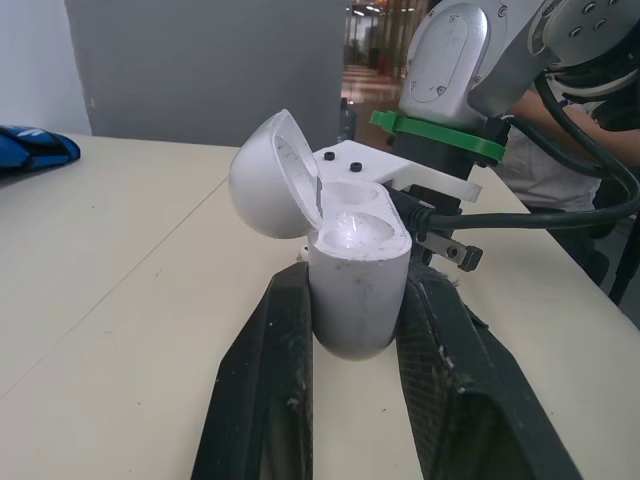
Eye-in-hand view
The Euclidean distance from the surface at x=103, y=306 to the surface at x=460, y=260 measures 24.2 cm.
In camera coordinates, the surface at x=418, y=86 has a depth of 20.4 cm.
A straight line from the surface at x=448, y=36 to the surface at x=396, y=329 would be 17.0 cm long.
